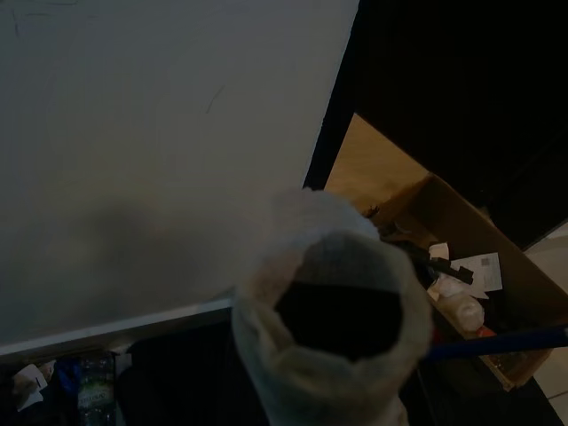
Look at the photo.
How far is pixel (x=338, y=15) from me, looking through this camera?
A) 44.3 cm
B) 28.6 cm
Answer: B
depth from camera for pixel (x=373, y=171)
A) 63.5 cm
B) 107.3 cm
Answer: B
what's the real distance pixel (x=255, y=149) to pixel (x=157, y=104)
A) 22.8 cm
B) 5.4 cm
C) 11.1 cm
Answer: C
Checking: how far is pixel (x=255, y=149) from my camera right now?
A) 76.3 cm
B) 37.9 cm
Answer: B
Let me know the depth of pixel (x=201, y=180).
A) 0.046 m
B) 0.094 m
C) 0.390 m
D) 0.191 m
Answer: C
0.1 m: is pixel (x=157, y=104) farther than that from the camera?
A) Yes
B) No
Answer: A
